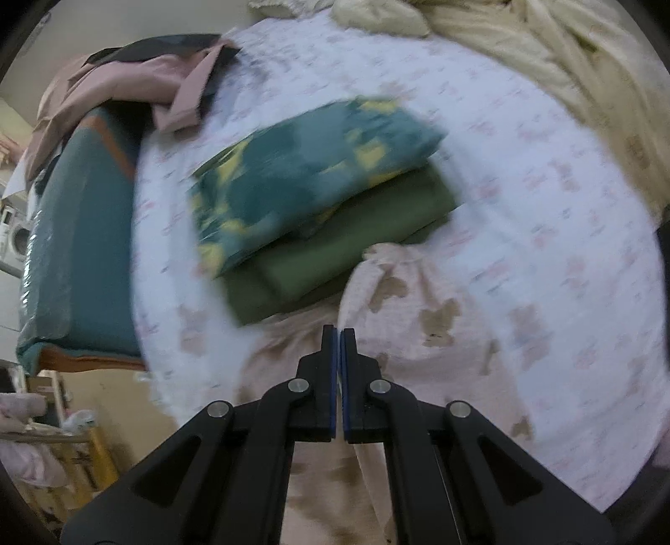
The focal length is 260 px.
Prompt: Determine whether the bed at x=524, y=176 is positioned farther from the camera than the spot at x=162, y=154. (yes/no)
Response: no

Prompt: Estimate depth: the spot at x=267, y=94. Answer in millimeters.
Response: 435

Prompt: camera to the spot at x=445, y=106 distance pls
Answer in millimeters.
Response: 335

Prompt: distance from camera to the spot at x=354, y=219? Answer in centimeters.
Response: 26

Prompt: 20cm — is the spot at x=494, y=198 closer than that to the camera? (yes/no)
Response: no

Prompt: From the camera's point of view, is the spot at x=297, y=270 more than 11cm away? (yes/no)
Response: yes

